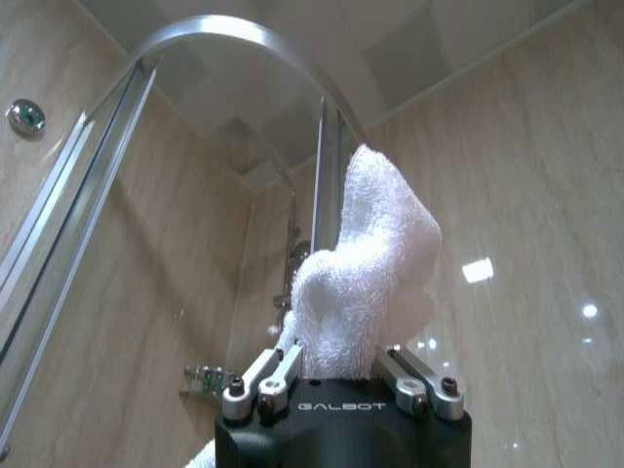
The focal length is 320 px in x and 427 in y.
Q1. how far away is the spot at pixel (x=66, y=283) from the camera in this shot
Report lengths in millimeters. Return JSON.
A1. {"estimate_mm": 636}

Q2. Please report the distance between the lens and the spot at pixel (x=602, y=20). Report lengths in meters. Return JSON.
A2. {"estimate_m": 1.062}

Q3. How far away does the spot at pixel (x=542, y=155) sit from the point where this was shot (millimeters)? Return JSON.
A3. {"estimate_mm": 1010}

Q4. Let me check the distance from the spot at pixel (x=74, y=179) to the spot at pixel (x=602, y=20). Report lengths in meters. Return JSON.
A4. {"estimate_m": 1.841}

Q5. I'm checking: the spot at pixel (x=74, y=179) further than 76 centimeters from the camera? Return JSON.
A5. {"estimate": true}

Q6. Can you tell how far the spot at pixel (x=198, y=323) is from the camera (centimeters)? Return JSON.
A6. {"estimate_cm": 142.2}

